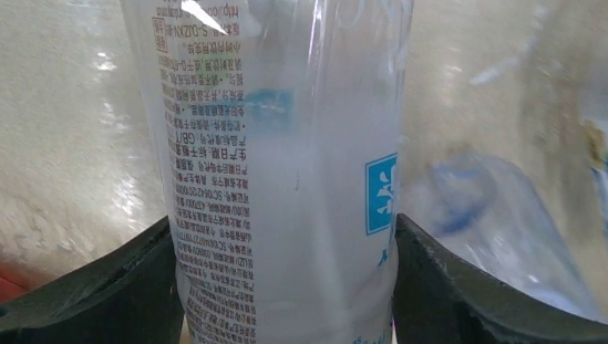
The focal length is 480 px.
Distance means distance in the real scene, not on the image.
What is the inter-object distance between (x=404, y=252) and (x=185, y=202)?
5.6 cm

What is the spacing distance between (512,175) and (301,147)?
0.134 metres

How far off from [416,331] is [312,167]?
4.8cm

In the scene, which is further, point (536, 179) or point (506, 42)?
point (536, 179)

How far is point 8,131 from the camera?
0.177 meters

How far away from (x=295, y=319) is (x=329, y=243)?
1.8cm

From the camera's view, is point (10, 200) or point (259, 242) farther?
point (10, 200)

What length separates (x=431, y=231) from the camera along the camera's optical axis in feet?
0.665

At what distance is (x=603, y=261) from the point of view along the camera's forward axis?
0.213 metres

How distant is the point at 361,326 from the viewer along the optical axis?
10.8 centimetres

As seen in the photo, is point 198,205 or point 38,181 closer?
point 198,205

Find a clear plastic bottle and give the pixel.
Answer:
(281, 96)

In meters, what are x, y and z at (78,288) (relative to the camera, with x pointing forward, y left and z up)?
(0.088, 0.041, -0.021)

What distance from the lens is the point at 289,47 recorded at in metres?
0.083

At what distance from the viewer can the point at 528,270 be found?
0.214 meters

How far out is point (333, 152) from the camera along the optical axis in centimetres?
9.2

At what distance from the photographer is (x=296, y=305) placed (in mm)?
100

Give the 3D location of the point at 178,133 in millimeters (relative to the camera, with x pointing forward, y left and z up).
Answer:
(88, 23, 7)
